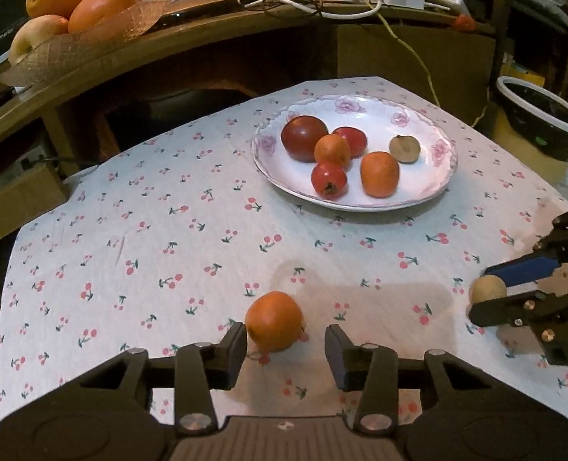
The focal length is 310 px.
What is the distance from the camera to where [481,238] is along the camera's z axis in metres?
0.209

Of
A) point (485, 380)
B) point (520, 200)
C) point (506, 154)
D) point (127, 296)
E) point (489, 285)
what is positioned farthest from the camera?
point (506, 154)

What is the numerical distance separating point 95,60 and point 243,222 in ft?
0.822

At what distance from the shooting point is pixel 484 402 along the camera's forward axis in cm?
5.3

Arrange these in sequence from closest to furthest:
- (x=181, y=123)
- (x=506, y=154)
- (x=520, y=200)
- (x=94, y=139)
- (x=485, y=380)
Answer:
1. (x=485, y=380)
2. (x=520, y=200)
3. (x=506, y=154)
4. (x=94, y=139)
5. (x=181, y=123)

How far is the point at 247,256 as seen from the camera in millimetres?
220

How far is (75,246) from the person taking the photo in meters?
0.242

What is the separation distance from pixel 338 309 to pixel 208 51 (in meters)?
0.444

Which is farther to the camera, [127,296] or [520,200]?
[520,200]

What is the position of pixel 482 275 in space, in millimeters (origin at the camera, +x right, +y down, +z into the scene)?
(144, 29, 187)

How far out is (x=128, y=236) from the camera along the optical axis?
24.5 centimetres

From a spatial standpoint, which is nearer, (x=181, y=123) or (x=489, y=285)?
(x=489, y=285)

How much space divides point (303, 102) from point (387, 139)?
0.095 meters

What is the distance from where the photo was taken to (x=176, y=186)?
11.23 inches

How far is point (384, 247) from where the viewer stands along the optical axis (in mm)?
214

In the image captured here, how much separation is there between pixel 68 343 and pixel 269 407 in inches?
6.17

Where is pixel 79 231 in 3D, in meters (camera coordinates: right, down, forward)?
(-0.204, -0.004, 0.258)

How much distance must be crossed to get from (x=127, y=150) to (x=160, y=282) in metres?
0.230

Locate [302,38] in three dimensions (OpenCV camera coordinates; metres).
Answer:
(0.029, -0.319, 0.435)

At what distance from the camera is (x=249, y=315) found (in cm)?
16.0

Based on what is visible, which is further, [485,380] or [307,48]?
[307,48]

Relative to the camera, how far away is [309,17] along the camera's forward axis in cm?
33.4

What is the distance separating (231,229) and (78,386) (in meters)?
0.186
